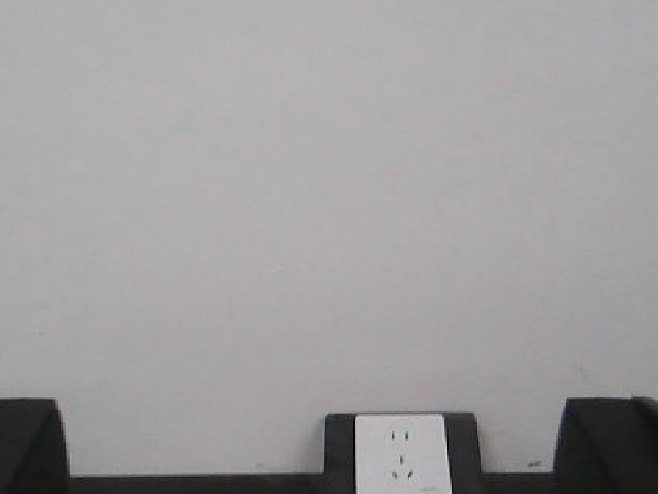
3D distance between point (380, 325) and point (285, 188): 165mm.
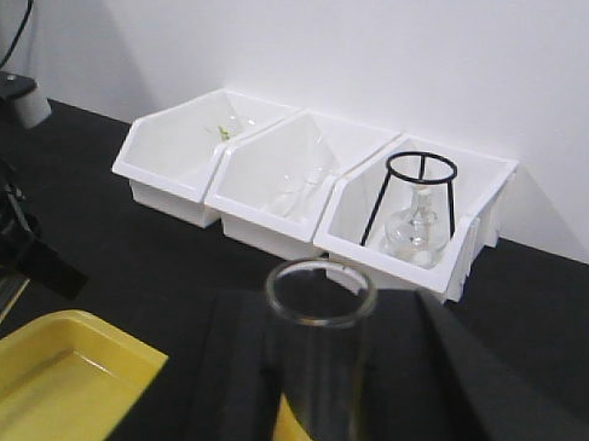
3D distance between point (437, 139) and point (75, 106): 745mm.
